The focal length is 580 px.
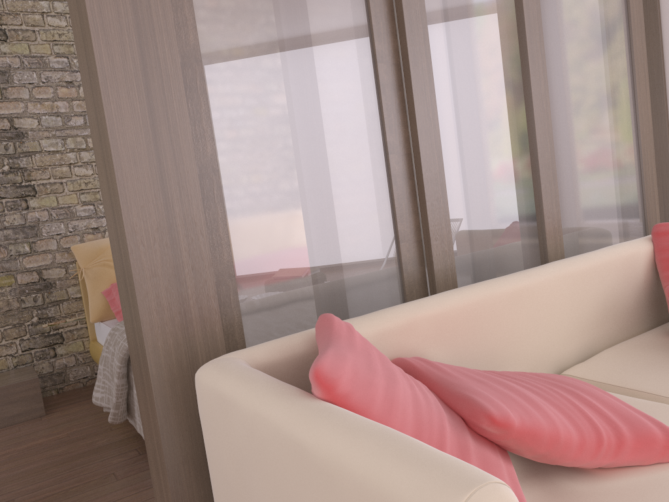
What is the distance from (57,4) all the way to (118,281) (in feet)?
10.4

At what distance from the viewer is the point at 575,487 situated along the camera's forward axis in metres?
1.16

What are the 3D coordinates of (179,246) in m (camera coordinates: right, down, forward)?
(-0.39, -0.01, 1.45)

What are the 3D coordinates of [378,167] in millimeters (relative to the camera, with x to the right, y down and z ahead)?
(146, -277, 1924)

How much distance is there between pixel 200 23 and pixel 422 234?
3.32 feet

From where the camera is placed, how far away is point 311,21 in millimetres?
1781

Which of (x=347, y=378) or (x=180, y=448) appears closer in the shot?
(x=347, y=378)

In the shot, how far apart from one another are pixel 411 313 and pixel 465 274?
0.59 metres

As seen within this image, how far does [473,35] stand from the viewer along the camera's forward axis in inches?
82.3

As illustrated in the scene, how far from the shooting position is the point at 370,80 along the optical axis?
1.90 meters

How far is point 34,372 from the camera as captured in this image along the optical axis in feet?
11.8

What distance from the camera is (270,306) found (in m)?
1.72

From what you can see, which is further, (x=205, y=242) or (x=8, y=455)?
(x=8, y=455)

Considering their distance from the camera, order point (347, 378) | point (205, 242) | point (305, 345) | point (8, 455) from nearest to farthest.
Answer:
point (347, 378) → point (305, 345) → point (205, 242) → point (8, 455)

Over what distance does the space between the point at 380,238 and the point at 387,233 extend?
4 centimetres

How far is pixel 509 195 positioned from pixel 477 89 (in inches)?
16.3

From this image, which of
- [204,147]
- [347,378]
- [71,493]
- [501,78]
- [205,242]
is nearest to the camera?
[347,378]

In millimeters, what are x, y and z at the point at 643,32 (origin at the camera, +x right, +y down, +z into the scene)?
(1365, -965, 2557)

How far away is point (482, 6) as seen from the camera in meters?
2.11

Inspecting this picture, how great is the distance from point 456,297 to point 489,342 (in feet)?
0.59

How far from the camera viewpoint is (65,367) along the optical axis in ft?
12.9

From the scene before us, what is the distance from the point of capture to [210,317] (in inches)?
58.8

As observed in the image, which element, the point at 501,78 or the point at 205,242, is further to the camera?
the point at 501,78
